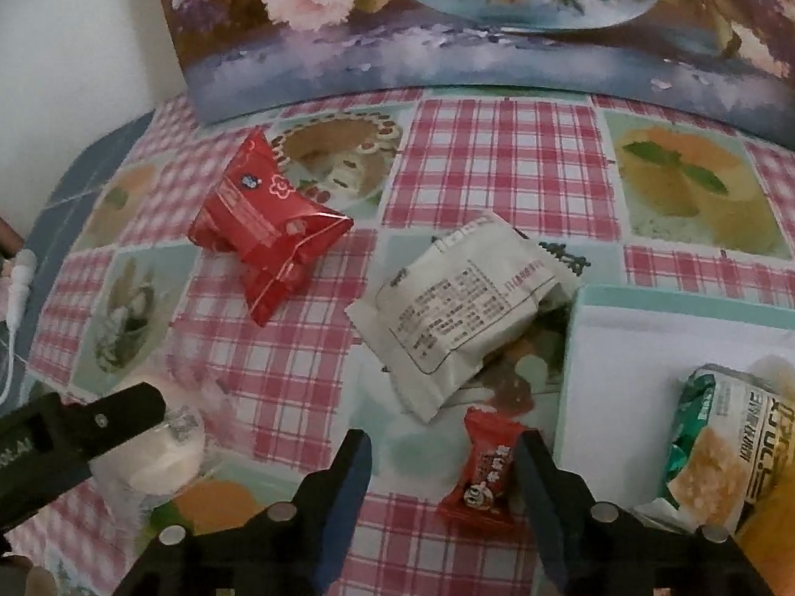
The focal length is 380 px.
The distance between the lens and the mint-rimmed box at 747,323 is 0.129 m.
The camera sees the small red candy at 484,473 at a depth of 0.127 m.
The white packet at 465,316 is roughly 0.052 m across.
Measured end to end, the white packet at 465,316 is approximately 0.083 m.
